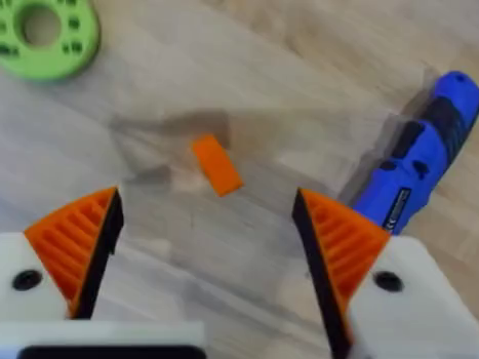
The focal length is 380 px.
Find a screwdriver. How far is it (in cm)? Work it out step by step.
Location: (420, 149)
Edges: (400, 135), (447, 168)
Span in the image = √((447 − 400)² + (168 − 135)²) = 57 px
Actual span ≈ 4.9 cm
Depth = focal length × actual span / span in the image = 380 × 4.9 / 57 = 32.7 cm
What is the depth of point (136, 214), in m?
0.347
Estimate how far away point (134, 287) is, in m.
0.357
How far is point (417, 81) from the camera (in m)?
0.353
